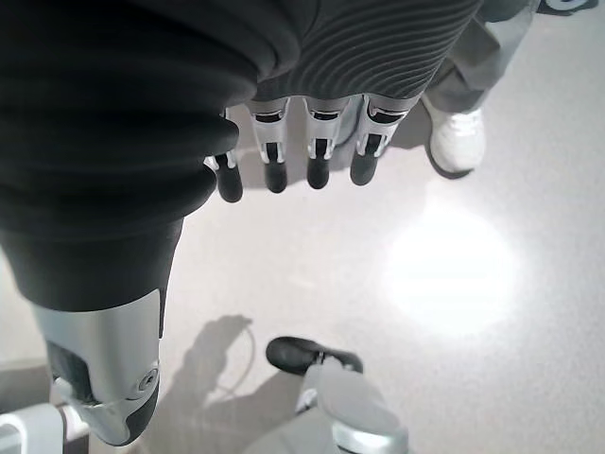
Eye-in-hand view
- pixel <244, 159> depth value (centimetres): 75.7
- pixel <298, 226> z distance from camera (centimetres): 68.0
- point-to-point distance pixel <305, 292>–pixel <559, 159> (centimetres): 57.6
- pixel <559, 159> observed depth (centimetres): 57.1
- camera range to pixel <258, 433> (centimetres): 60.0
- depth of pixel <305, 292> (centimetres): 64.2
